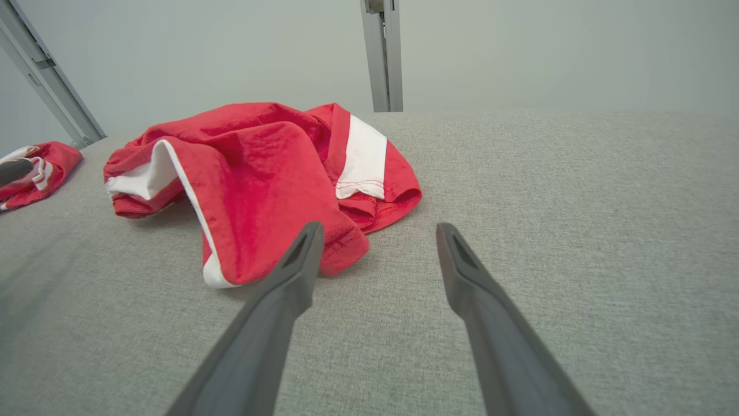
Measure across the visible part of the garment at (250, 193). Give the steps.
True span ≈ 25.5 cm
Edges: (114, 210), (414, 173)
Span in the image = √((414 - 114)² + (210 - 173)²) = 302 px
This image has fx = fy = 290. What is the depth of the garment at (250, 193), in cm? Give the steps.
Depth = focal length · true span / span in the image = 290 · 25.5 / 302 = 24.5 cm
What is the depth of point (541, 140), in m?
0.29
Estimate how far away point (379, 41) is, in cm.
60.9
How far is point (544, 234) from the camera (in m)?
0.20
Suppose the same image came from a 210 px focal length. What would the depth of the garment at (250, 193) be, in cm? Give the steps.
Depth = focal length · true span / span in the image = 210 · 25.5 / 302 = 17.7 cm
